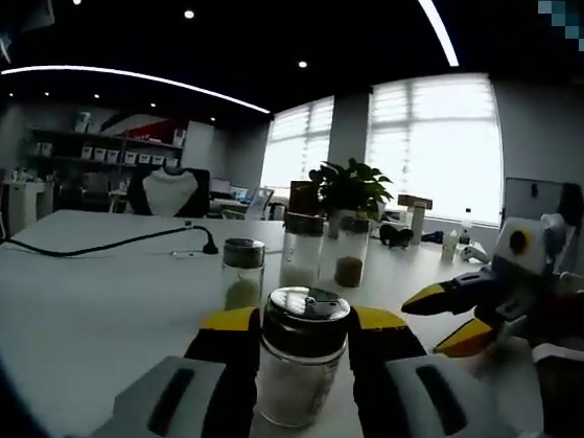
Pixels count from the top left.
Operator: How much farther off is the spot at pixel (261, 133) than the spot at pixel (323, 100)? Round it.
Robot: 4 ft.
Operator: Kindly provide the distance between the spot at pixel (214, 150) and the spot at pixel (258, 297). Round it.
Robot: 18 ft.
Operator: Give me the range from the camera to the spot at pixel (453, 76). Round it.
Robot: 6 ft.
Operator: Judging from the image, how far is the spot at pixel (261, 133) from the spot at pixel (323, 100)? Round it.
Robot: 6 ft.
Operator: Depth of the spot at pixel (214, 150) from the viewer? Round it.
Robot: 16 ft.
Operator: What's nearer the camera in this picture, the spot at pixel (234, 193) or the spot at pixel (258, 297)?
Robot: The spot at pixel (258, 297).
